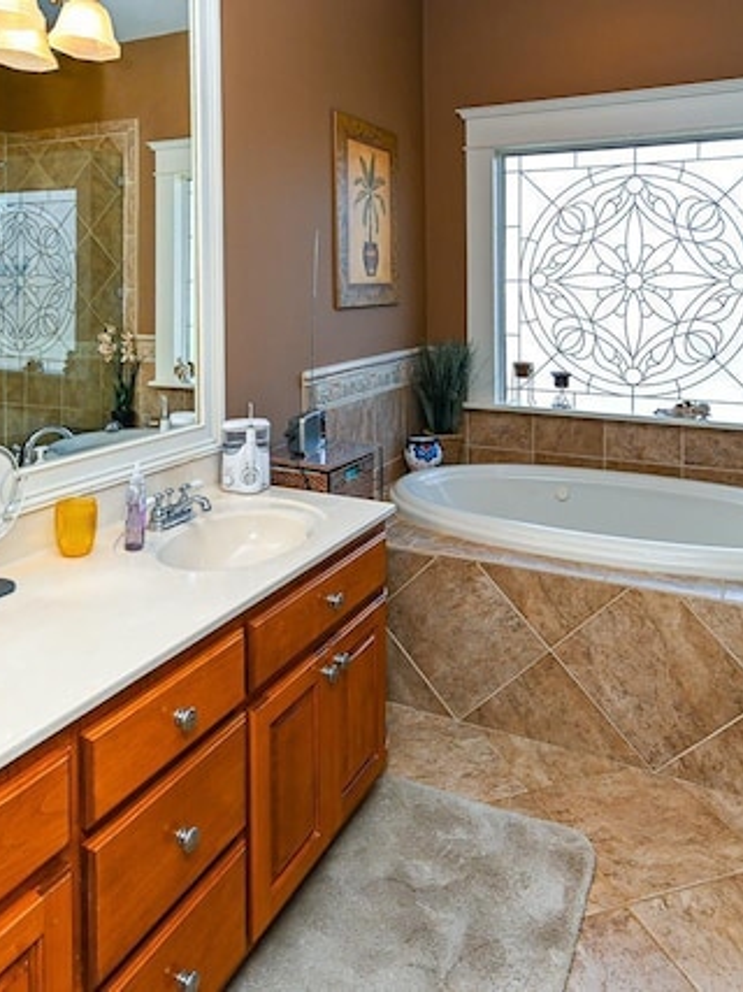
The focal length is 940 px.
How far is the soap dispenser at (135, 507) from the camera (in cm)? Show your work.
Edge pixels: (138, 463), (134, 551)
Physical size ≈ 19.5 cm
Size in pixels = √((138 − 134)² + (551 − 463)²) = 88 px
Distance from the camera = focal length × physical size / size in pixels = 940 × 19.5 / 88 = 208.3 cm
